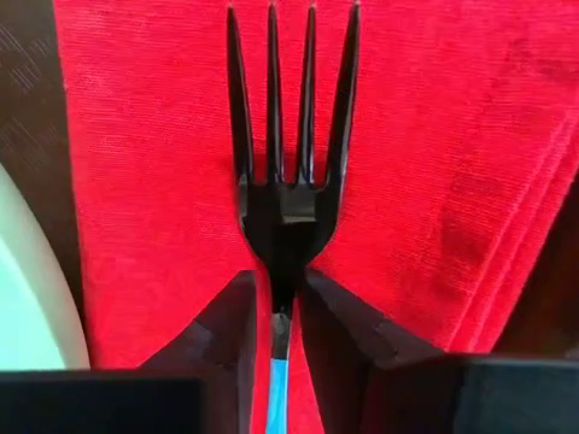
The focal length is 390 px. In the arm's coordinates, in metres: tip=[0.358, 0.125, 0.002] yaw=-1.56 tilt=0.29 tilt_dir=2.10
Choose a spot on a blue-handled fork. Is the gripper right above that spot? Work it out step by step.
Blue-handled fork: pixel (287, 232)
Where the gripper would land: (279, 286)
Offset right in the picture ≈ 0.002 m
Offset up in the picture ≈ 0.021 m
Picture right, in the arm's axes = (cos(yaw), sin(yaw)) = (cos(-1.56), sin(-1.56)) = (0.011, -1.000)
Picture up, in the arm's axes = (-sin(yaw), cos(yaw)) = (1.000, 0.011)
Move = offset right × picture right + offset up × picture up = 0.002 × (0.011, -1.000) + 0.021 × (1.000, 0.011) = (0.021, -0.002) m
New position = tip + move = (0.358, 0.125) + (0.021, -0.002) = (0.379, 0.123) m
Distance to move = √(0.021² + (-0.002)²) = 0.021 m
Lined up (within 0.02 m)? 0.021 ≥ 0.02, so no
